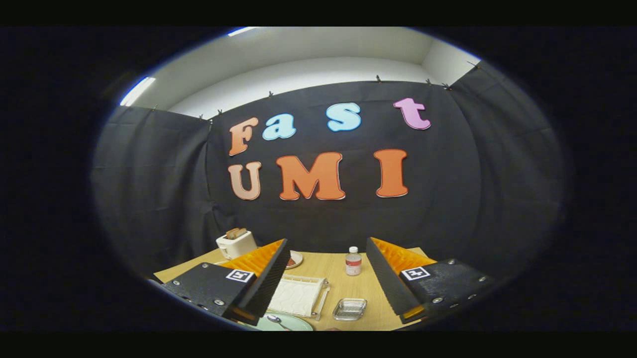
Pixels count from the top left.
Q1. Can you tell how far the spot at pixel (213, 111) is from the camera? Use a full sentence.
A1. The range from the camera to the spot at pixel (213, 111) is 39.3 in.

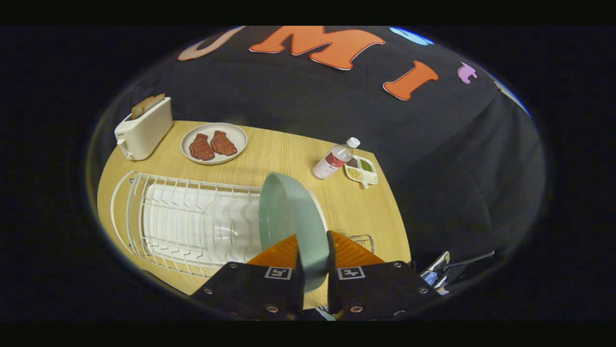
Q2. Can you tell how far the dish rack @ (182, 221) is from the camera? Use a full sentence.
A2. The range from the camera to the dish rack @ (182, 221) is 9.2 in.

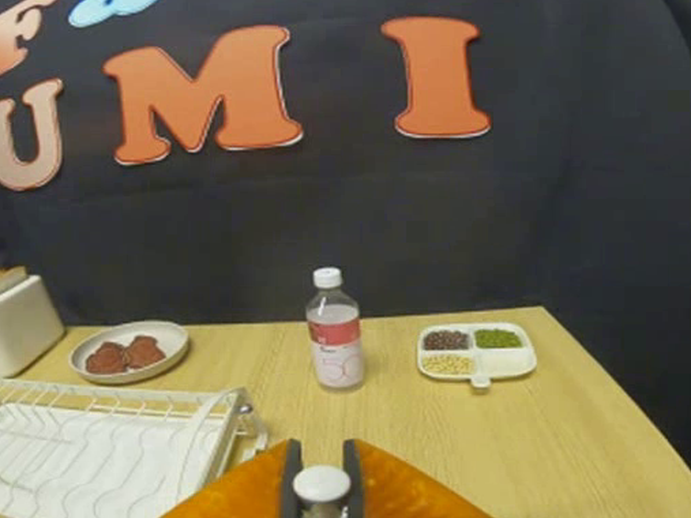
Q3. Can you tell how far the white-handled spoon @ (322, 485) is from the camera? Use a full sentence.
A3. The range from the camera to the white-handled spoon @ (322, 485) is 4.2 in.

